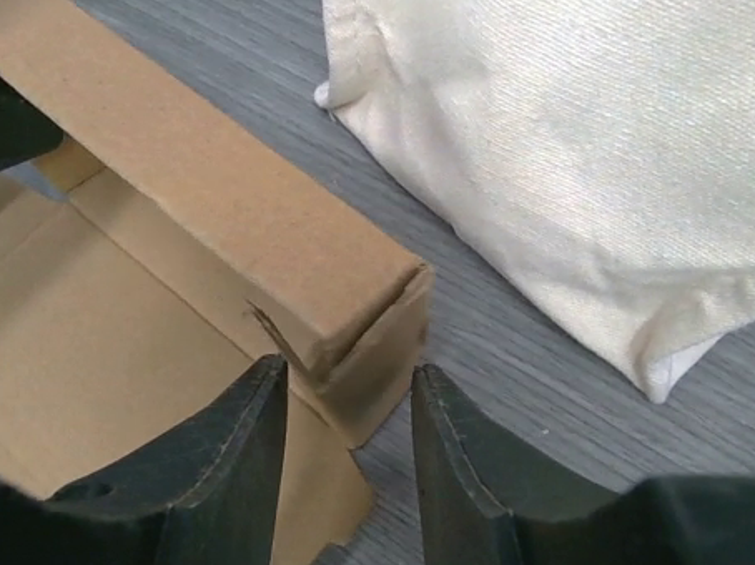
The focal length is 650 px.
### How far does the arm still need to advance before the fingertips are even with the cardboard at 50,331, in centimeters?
3.9 centimeters ahead.

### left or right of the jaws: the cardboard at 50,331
Pretty sure it's left.

